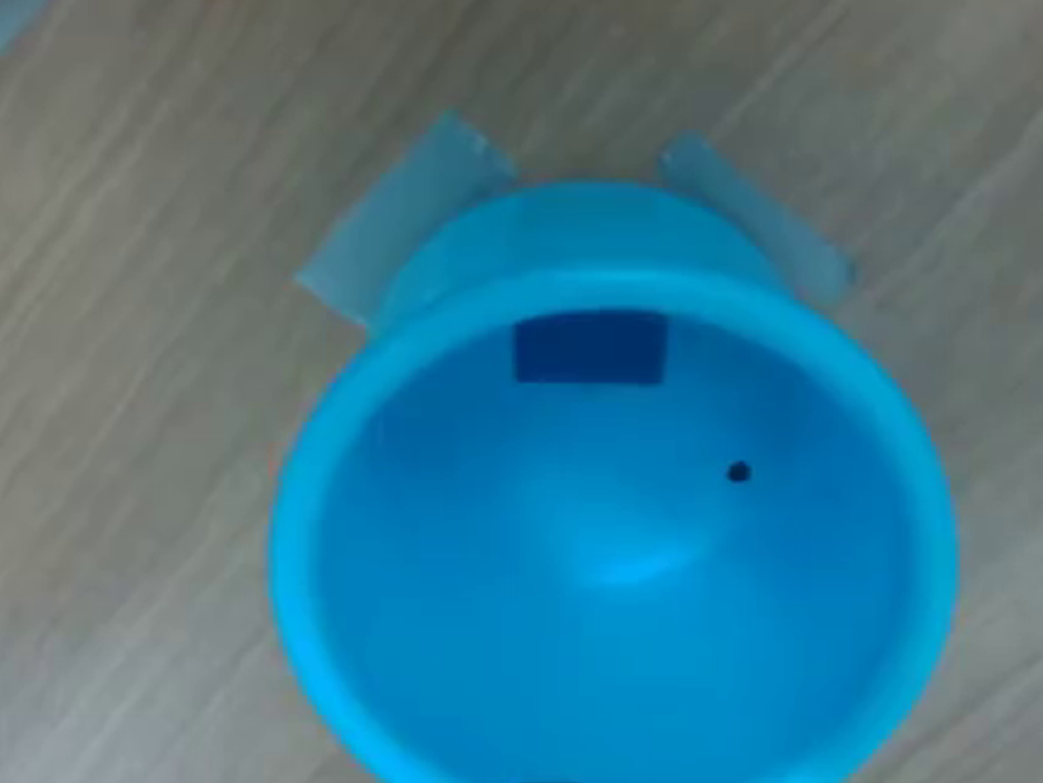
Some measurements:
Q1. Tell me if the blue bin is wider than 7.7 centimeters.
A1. yes

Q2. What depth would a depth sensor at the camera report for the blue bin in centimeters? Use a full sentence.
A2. The image puts the blue bin at a depth of 29.3 centimeters.

